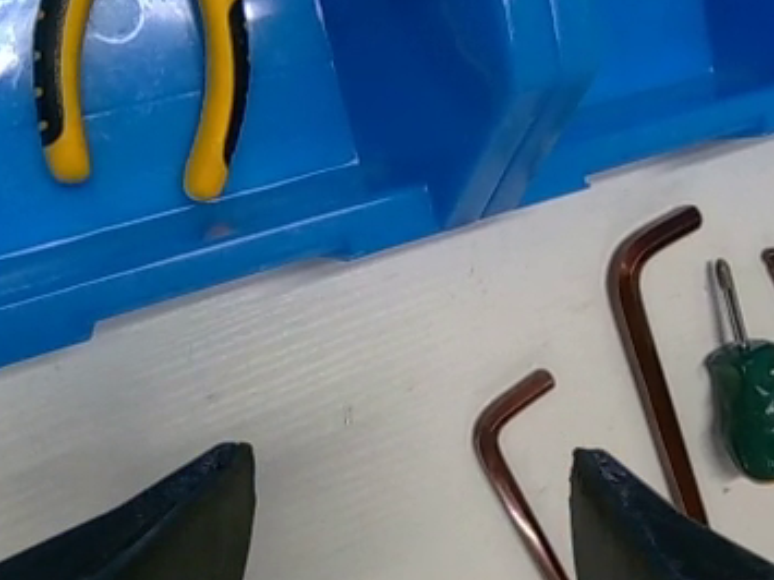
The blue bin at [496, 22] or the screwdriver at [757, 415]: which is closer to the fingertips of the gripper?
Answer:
The blue bin
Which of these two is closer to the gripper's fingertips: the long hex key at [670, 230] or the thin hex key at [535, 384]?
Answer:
The thin hex key
